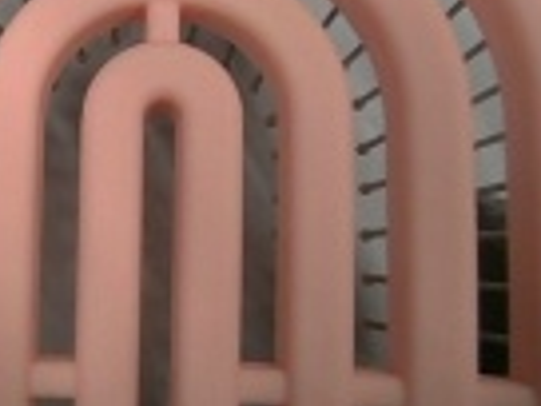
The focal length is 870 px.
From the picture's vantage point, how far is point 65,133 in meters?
0.085

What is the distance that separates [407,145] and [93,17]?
29 mm

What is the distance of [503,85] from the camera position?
0.083 meters

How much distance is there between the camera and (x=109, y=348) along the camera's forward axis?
0.232ft

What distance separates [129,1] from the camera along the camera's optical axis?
7.3 cm

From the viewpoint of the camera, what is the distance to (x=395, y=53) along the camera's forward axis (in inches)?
3.10

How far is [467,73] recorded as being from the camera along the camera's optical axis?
80 millimetres

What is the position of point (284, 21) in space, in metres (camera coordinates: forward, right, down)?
(0.076, 0.001, -0.015)

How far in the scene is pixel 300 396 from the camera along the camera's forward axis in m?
0.071

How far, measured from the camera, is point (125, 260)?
0.072 metres

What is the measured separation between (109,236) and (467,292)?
0.029 m

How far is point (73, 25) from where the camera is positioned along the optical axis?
72 mm

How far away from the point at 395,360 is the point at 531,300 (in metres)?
0.012

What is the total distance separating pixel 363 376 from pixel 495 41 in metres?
0.032

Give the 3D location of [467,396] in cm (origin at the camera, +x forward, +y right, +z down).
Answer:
(7.3, 1.5, 1.5)

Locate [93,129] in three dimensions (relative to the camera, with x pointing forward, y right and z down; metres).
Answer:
(0.072, -0.015, -0.006)
